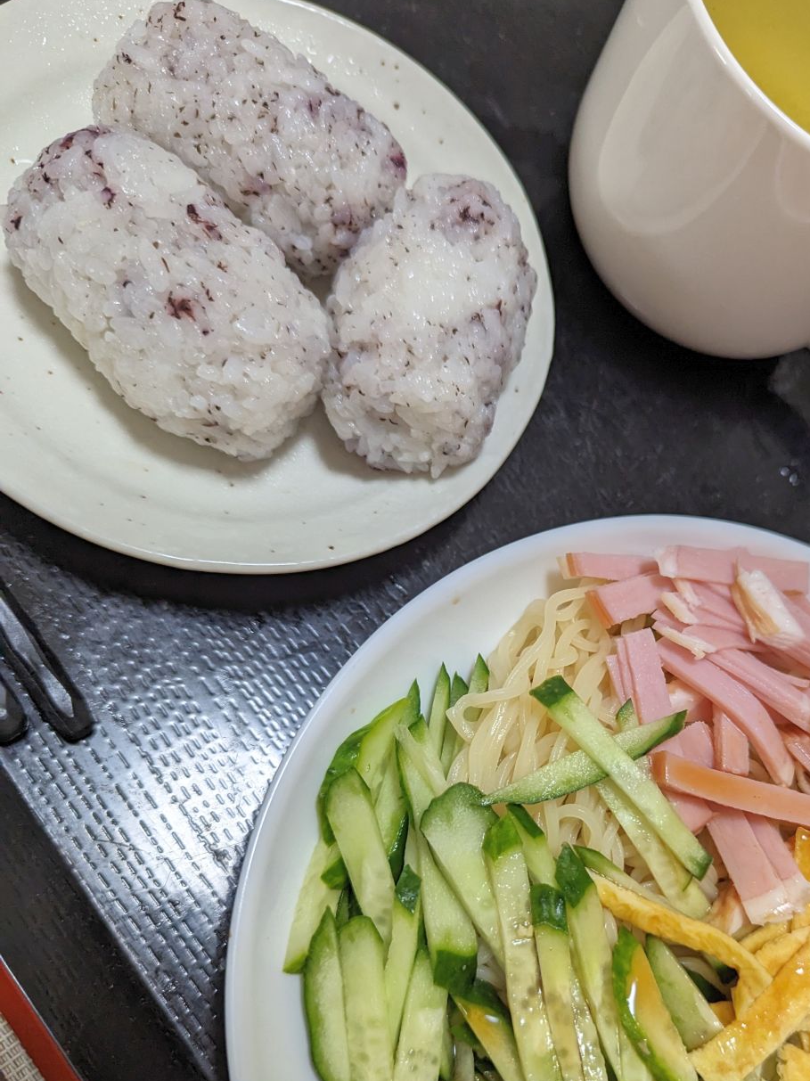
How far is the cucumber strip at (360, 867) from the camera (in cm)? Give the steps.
Edges: (340, 776), (388, 942)
Physical span ≈ 3.9 cm
Span in pixels = √((388 − 340)² + (942 − 776)²) = 173 px
Focal length ≈ 1220 px
Depth = focal length × physical span ÷ span in pixels = 1220 × 3.9 ÷ 173 = 27.5 cm
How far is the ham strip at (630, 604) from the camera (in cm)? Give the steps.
Edges: (594, 610), (671, 584)
Physical span ≈ 2.0 cm
Span in pixels = √((671 − 594)² + (610 − 584)²) = 81 px
Depth = focal length × physical span ÷ span in pixels = 1220 × 2.0 ÷ 81 = 30.1 cm
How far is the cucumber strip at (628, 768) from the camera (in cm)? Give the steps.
Edges: (544, 683), (708, 867)
Physical span ≈ 5.9 cm
Span in pixels = √((708 − 544)² + (867 − 683)²) = 246 px
Depth = focal length × physical span ÷ span in pixels = 1220 × 5.9 ÷ 246 = 29.3 cm
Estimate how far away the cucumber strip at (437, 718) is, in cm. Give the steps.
Edges: (444, 667), (432, 750)
Physical span ≈ 2.1 cm
Span in pixels = √((444 − 432)² + (750 − 667)²) = 84 px
Depth = focal length × physical span ÷ span in pixels = 1220 × 2.1 ÷ 84 = 30.5 cm
